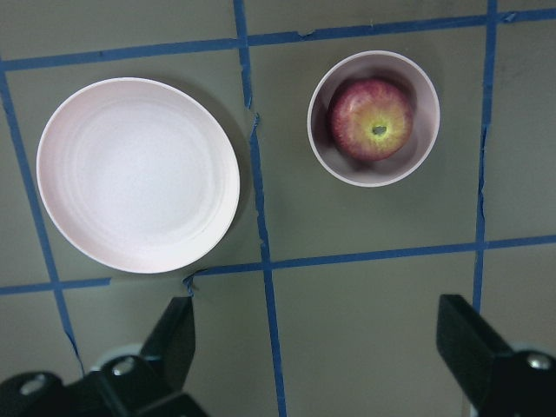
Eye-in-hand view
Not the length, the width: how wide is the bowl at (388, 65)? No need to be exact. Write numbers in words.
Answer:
five inches
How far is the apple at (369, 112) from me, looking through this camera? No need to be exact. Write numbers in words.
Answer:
fourteen inches
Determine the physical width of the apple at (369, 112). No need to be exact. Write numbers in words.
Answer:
three inches
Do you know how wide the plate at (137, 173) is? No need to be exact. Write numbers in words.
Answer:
eight inches
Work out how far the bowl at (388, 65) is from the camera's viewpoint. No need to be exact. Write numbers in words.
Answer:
fifteen inches
